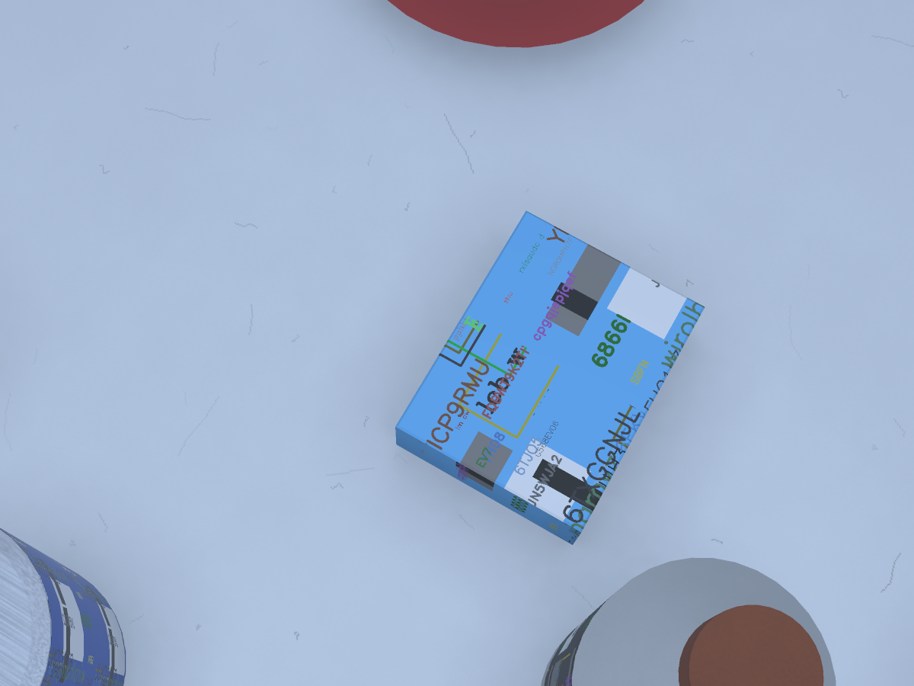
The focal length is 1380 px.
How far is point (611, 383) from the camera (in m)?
0.477
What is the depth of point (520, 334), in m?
0.481
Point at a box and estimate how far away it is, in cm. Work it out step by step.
Position in the image: (548, 376)
Edges: (480, 492), (614, 258)
Apparent span = √((614 - 480)² + (492 - 258)²) = 270 px
Actual span ≈ 9.5 cm
Distance = focal length × actual span / apparent span = 1380 × 9.5 / 270 = 48.6 cm
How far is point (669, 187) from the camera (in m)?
0.530
